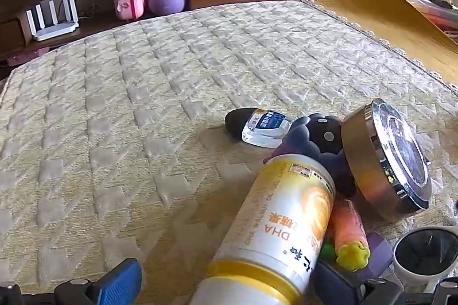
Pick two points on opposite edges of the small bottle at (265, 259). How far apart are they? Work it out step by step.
Real size ≈ 4.1 cm
Edges: (224, 238), (308, 282)
Size in the image = sqrt((308 - 224)^2 + (282 - 238)^2) = 95 px
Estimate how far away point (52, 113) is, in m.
0.28
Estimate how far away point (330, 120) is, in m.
0.19
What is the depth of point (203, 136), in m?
0.26
